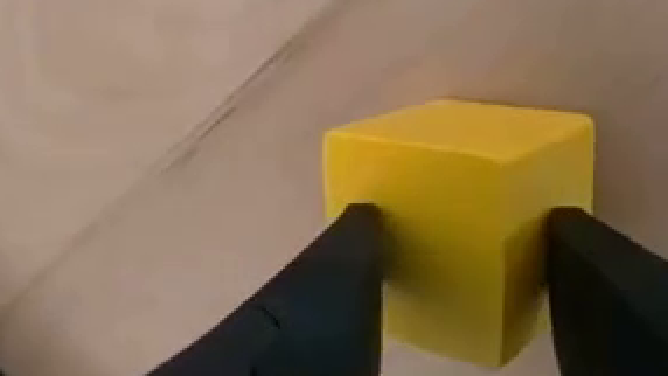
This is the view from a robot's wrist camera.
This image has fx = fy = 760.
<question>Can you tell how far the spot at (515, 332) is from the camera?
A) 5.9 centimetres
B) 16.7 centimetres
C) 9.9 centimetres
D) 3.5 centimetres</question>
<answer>C)</answer>
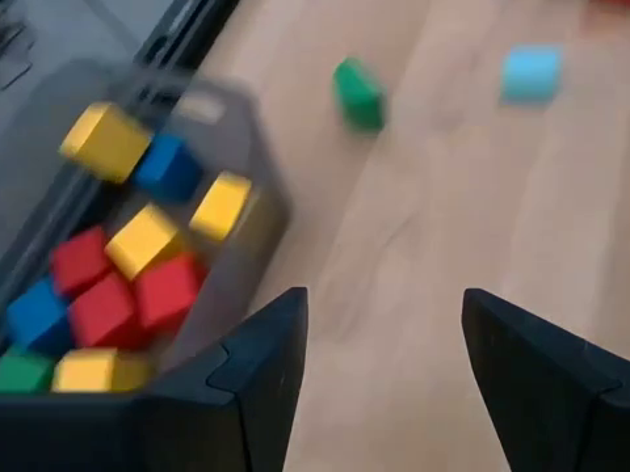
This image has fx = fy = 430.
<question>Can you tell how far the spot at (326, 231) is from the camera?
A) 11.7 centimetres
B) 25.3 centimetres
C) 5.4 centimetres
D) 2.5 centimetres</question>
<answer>B)</answer>
